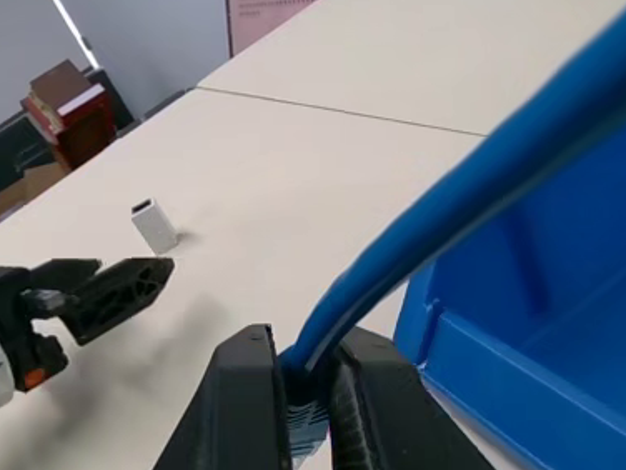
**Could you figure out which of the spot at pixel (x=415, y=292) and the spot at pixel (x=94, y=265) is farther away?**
The spot at pixel (x=94, y=265)

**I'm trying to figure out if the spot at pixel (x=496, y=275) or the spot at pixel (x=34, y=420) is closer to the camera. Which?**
The spot at pixel (x=496, y=275)

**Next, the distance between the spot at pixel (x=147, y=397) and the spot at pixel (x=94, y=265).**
85 mm

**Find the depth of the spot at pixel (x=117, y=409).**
328 mm

